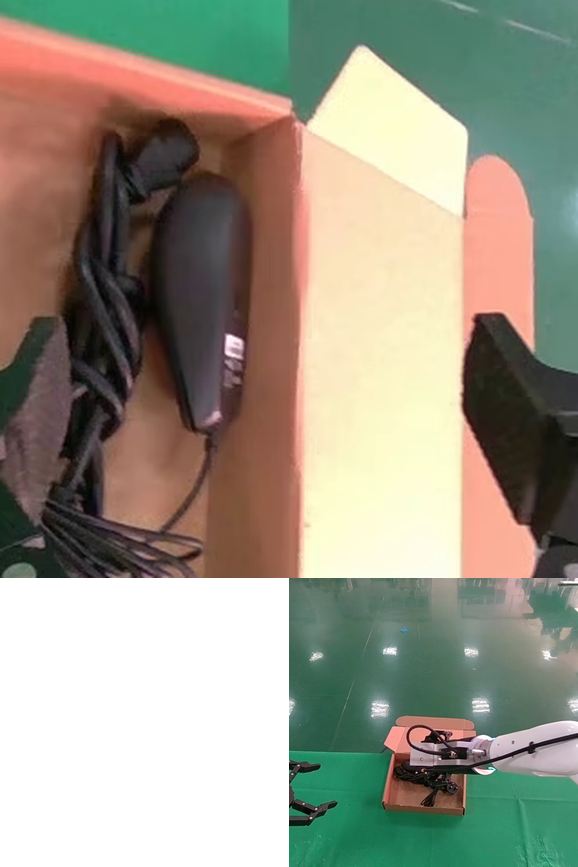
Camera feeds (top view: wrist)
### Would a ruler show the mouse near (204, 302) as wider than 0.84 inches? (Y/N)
Y

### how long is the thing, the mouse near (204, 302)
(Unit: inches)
Somewhere around 4.0 inches.

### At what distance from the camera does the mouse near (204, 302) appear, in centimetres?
Roughly 31.1 centimetres.

